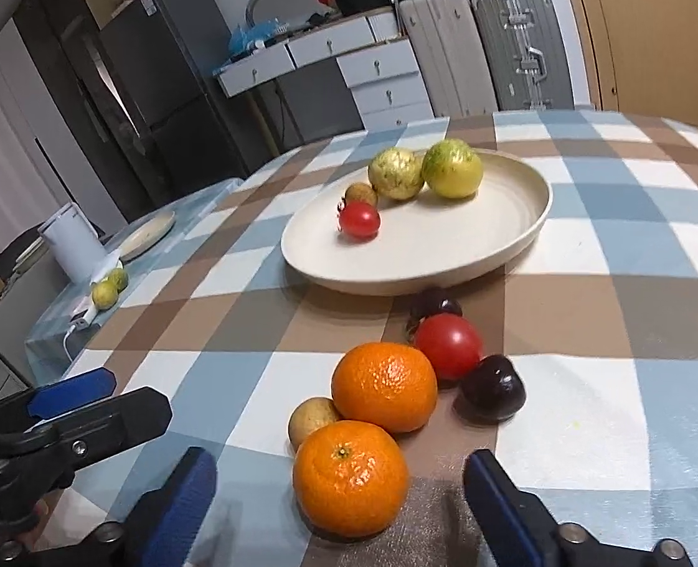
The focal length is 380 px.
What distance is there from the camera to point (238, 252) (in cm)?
38.6

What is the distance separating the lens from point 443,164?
0.285 metres

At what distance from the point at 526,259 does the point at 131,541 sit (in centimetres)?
24.7

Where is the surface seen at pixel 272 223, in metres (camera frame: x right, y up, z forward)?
(-0.084, 0.068, 0.415)

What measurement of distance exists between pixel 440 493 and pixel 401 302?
12.4 cm

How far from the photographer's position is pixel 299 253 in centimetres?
29.4

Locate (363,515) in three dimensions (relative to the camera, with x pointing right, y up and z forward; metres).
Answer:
(0.006, -0.077, 0.111)

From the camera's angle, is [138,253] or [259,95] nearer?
[138,253]

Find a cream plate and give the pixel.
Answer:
(477, 251)

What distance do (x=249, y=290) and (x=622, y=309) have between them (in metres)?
0.272

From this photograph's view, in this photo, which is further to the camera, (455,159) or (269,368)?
(455,159)

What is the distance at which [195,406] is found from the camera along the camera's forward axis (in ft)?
0.718

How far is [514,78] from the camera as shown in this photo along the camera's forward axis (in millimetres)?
1524

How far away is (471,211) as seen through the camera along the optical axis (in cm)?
28.9

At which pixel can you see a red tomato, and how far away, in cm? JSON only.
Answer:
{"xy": [449, 346], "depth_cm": 16.0}

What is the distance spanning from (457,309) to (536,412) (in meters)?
0.068

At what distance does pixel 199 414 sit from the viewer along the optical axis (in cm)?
21.1

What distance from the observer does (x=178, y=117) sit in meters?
2.216

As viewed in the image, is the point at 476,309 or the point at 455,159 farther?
the point at 455,159

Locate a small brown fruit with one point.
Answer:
(312, 417)
